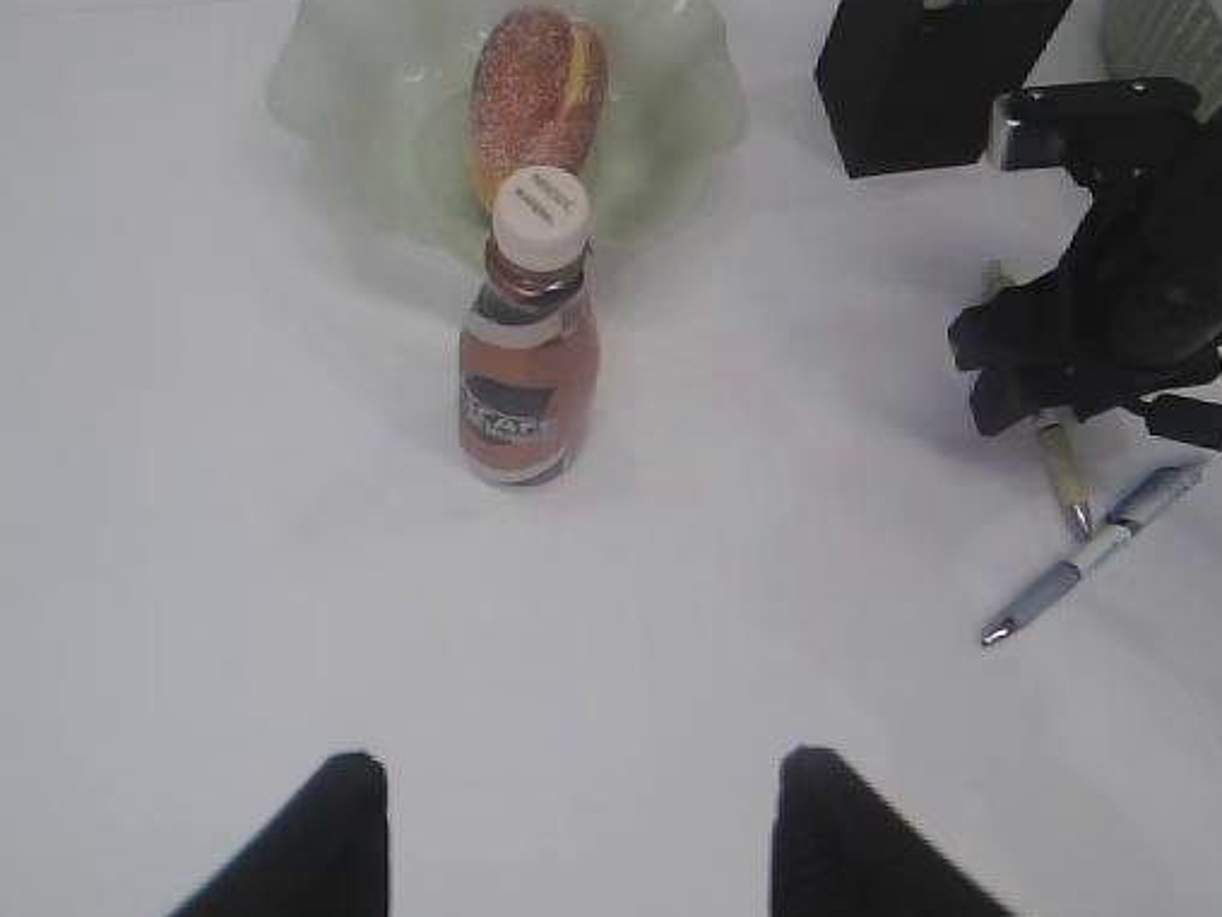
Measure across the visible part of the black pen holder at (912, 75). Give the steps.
True size ≈ 10.3 cm
Opposite edges: (819, 81), (1023, 81)
Apparent size = 1023 - 819 = 204 px
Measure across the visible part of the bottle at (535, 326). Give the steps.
True size ≈ 4.9 cm
Opposite edges: (465, 326), (595, 326)
Apparent size = 595 - 465 = 130 px
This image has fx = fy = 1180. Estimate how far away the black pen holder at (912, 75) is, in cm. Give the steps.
Distance from the camera = focal length * true size / apparent size = 1180 * 10.3 / 204 = 59.6 cm
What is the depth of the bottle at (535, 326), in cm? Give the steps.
Distance from the camera = focal length * true size / apparent size = 1180 * 4.9 / 130 = 44.5 cm
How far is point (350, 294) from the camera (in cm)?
56.0
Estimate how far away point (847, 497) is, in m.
0.538
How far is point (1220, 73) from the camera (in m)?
0.548
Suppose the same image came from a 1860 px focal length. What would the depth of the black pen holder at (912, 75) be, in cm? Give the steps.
Distance from the camera = focal length * true size / apparent size = 1860 * 10.3 / 204 = 93.9 cm
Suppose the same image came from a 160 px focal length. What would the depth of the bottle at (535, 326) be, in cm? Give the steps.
Distance from the camera = focal length * true size / apparent size = 160 * 4.9 / 130 = 6.0 cm
